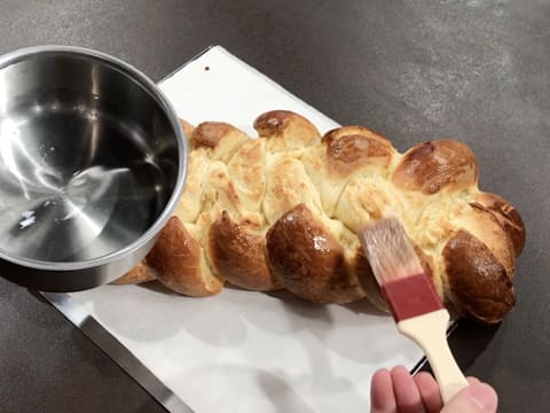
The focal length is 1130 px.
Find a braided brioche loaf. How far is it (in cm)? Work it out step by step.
Location: (323, 213)
Endpoints: (179, 207), (523, 231)
Size in the image = √((523 - 179)² + (231 - 207)²) = 345 px
Physical size ≈ 30.2 cm
Distance from the camera = focal length × physical size / size in the image = 1130 × 30.2 / 345 = 98.9 cm
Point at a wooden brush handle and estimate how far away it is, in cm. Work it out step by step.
Location: (435, 349)
Endpoints: (419, 316), (456, 392)
Size in the image = √((456 - 419)² + (392 - 316)²) = 85 px
Physical size ≈ 6.5 cm
Distance from the camera = focal length × physical size / size in the image = 1130 × 6.5 / 85 = 86.4 cm
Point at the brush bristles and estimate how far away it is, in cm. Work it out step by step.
Location: (390, 250)
Endpoints: (371, 225), (406, 275)
Size in the image = √((406 - 371)² + (275 - 225)²) = 61 px
Physical size ≈ 4.9 cm
Distance from the camera = focal length × physical size / size in the image = 1130 × 4.9 / 61 = 90.8 cm
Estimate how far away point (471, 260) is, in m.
0.965
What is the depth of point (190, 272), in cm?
98.8
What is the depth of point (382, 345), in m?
1.004
